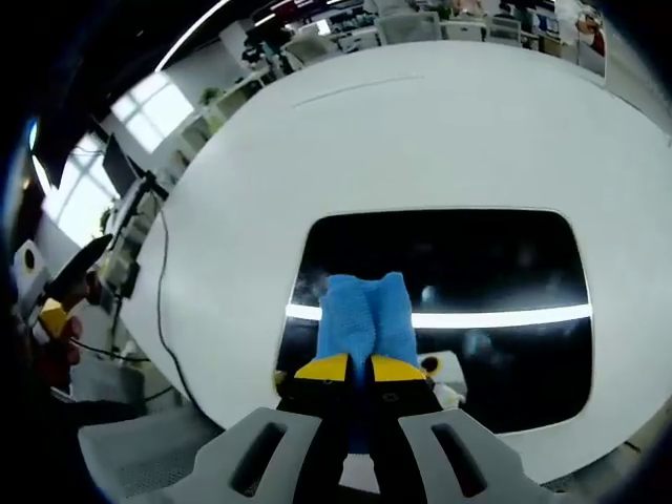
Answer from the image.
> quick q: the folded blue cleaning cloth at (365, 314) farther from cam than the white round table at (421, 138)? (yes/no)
no
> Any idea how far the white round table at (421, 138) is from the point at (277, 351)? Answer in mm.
258 mm
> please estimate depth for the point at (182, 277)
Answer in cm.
25.5 cm
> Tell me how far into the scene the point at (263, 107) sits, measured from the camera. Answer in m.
0.574 m
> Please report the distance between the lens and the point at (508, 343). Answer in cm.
10.0 cm
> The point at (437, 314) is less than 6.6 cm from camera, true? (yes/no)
no
